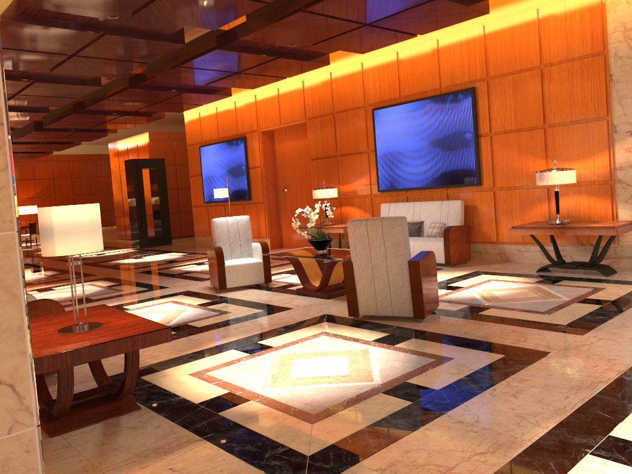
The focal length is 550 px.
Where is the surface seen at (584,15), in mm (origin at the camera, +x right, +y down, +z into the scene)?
(3369, -2507, 6855)

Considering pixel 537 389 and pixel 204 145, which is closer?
pixel 537 389

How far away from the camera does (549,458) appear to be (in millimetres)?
2397

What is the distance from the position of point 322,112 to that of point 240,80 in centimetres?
173

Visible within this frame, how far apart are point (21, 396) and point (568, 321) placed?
13.8ft

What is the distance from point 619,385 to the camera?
314cm

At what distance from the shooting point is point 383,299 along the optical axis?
497 cm

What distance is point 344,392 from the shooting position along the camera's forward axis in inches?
132

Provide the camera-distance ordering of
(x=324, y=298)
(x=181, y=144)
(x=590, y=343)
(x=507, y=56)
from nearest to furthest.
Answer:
(x=590, y=343) → (x=324, y=298) → (x=507, y=56) → (x=181, y=144)

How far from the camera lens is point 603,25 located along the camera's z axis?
265 inches

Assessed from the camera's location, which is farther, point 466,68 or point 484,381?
point 466,68

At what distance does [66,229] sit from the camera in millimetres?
3056

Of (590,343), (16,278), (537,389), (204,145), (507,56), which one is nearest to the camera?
(16,278)

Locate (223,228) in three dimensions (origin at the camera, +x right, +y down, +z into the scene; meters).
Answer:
(-1.30, 0.18, 7.63)

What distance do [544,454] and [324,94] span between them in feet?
28.5

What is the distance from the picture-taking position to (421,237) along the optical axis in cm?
835

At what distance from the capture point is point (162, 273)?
9631 millimetres

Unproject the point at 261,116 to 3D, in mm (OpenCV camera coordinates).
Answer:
(-1192, -2142, 11931)

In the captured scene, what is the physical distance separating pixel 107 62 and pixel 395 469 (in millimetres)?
7082

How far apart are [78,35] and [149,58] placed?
1.37 m

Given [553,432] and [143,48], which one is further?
[143,48]

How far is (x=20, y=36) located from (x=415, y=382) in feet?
19.2

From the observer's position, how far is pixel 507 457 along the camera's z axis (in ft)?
7.99
